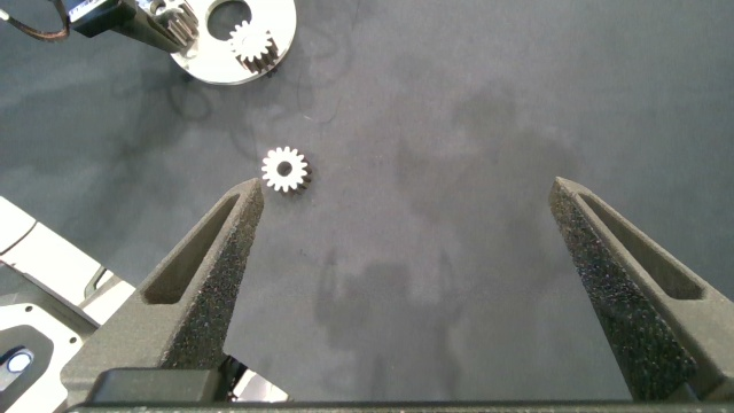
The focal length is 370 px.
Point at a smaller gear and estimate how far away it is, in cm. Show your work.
Position in the image: (287, 168)
Opposite edges: (263, 170), (311, 170)
Size in the image = 311 − 263 = 48 px
Physical size ≈ 4.4 cm
Depth = focal length × physical size / size in the image = 370 × 4.4 / 48 = 33.9 cm
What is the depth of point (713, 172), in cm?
35.1
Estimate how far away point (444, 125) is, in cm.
36.5
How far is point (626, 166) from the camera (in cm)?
35.4
